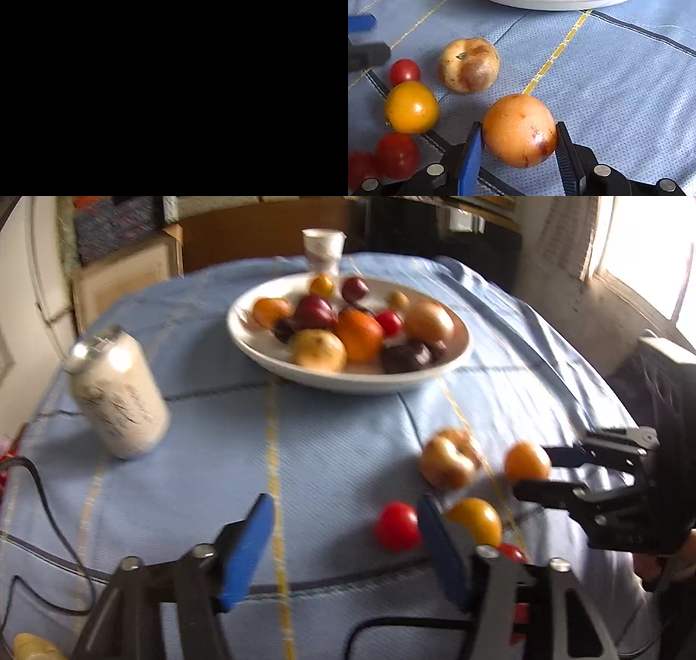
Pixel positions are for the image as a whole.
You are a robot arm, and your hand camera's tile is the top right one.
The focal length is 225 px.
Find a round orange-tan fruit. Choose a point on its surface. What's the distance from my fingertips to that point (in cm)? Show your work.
Where the fingertips would meet: at (522, 133), depth: about 12.9 cm
Round orange-tan fruit: at (520, 131), depth: about 10.5 cm
Ahead = object depth - fingertip depth = 10.5 - 12.9 = -2.4 cm
Right of the fingertips: about -0.1 cm
Down from the fingertips: about -0.8 cm
Total distance = sqrt(ahead^2 + right^2 + down^2) = sqrt((-2.4)^2 + (-0.1)^2 + (-0.8)^2) = 2.5 cm
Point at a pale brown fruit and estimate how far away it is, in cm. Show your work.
Pixel: (469, 64)
Edge pixels: (438, 67), (500, 64)
Size in the image = sqrt((500 - 438)^2 + (67 - 64)^2) = 62 px
Actual size: about 4.3 cm
Depth = focal length * actual size / size in the image = 225 * 4.3 / 62 = 15.6 cm
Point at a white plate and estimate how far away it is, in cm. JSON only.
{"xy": [554, 1], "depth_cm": 16.3}
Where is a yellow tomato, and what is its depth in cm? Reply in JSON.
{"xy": [410, 107], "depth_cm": 12.6}
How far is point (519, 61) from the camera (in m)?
0.175
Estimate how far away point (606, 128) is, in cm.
13.1
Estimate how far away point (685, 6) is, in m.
0.191
